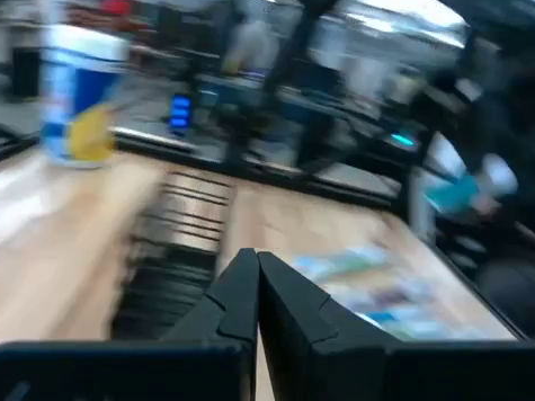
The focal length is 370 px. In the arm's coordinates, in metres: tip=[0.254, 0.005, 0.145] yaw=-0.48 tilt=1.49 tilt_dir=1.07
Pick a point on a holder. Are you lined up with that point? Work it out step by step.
Holder: at (180, 255)
Spot straight below the gripper: below the picture
Offset right in the picture ≈ -0.023 m
Offset up in the picture ≈ 0.279 m
Picture right, in the arm's axes = (cos(yaw), sin(yaw)) = (cos(-0.48), sin(-0.48)) = (0.887, -0.462)
Picture up, in the arm's axes = (-sin(yaw), cos(yaw)) = (0.462, 0.887)
Move = offset right * picture right + offset up * picture up = -0.023 * (0.887, -0.462) + 0.279 * (0.462, 0.887) = (0.108, 0.258) m
Goal = tip + move = (0.254, 0.005) + (0.108, 0.258) = (0.362, 0.263) m
Length of the move = sqrt(0.108^2 + 0.258^2) = 0.280 m
Lined up (within 0.02 m)? 0.280 >= 0.02, so no
